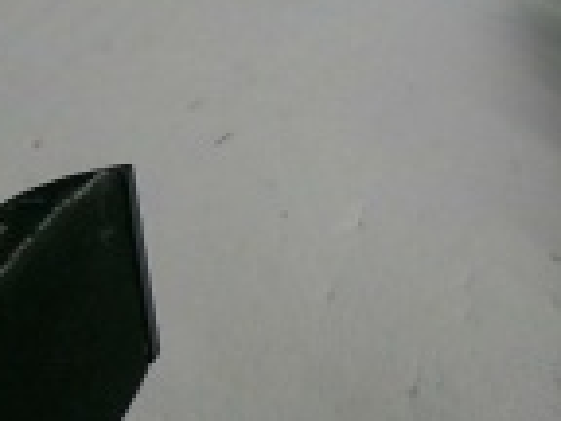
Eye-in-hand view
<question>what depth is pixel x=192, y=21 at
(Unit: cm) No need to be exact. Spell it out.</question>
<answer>Twenty-four centimetres</answer>
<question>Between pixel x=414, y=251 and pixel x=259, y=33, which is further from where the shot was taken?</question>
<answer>Pixel x=259, y=33</answer>
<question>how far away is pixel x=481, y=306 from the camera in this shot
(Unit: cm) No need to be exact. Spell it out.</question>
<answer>Seventeen centimetres</answer>
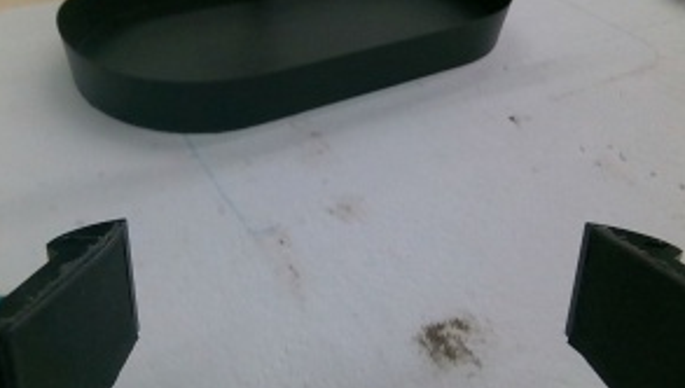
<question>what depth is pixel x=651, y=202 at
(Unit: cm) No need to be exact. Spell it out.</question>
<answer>Twenty-six centimetres</answer>
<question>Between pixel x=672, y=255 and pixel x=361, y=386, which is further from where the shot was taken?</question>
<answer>Pixel x=361, y=386</answer>
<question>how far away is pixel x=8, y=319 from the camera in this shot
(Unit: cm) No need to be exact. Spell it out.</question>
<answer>Six centimetres</answer>
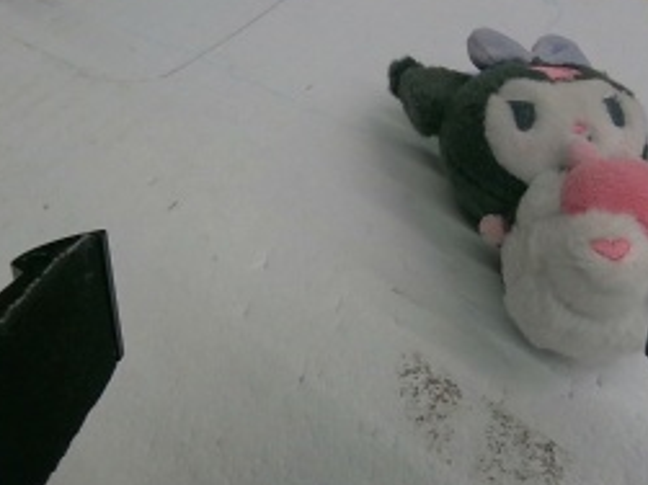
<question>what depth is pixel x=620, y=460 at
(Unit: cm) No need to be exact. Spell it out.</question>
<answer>Fifteen centimetres</answer>
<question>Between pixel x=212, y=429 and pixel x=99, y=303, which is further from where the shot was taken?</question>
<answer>Pixel x=212, y=429</answer>
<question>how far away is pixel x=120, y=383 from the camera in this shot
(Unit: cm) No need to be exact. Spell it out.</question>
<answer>Sixteen centimetres</answer>
